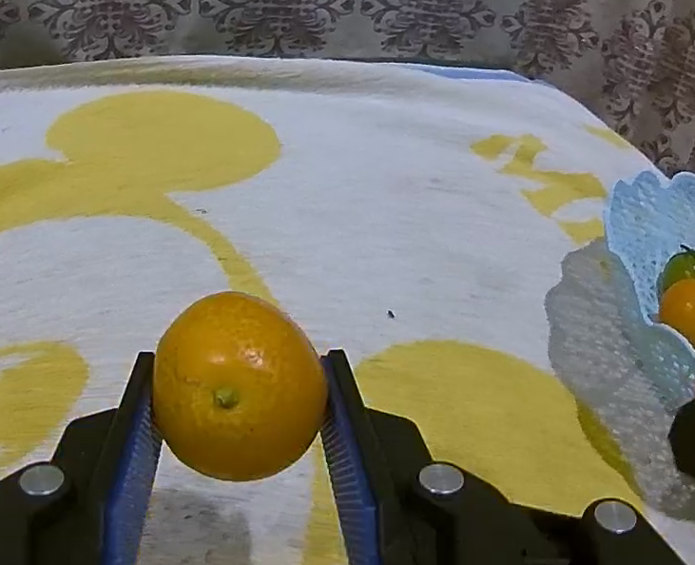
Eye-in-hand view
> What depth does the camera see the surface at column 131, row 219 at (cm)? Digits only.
28.9
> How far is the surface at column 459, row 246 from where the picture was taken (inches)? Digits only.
12.5
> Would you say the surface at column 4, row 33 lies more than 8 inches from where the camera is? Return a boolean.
True
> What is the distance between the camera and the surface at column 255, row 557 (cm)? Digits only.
18.0
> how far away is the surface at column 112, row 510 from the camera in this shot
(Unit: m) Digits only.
0.074
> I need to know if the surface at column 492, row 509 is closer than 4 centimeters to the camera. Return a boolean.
False
